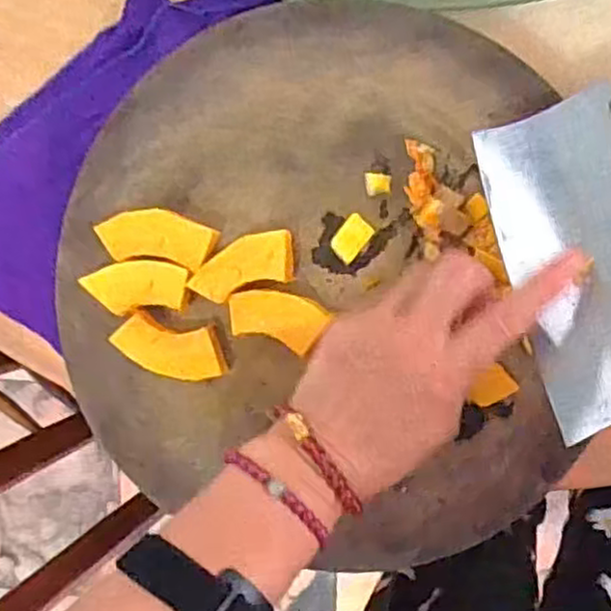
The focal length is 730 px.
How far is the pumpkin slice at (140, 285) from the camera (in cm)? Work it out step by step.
Endpoints: (79, 285), (188, 273)
Real span ≈ 6.8 cm
Span in pixels = √((188 − 79)² + (285 − 273)²) = 110 px
Distance from the camera = focal length × real span / span in pixels = 730 × 6.8 / 110 = 45.1 cm
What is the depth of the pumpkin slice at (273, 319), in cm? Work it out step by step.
Endpoints: (227, 301), (323, 332)
Real span ≈ 6.3 cm
Span in pixels = √((323 − 227)² + (332 − 301)²) = 101 px
Distance from the camera = focal length × real span / span in pixels = 730 × 6.3 / 101 = 45.5 cm
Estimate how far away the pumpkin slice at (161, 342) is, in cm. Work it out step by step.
Endpoints: (109, 339), (227, 366)
Real span ≈ 7.6 cm
Span in pixels = √((227 − 109)² + (366 − 339)²) = 121 px
Distance from the camera = focal length × real span / span in pixels = 730 × 7.6 / 121 = 45.9 cm
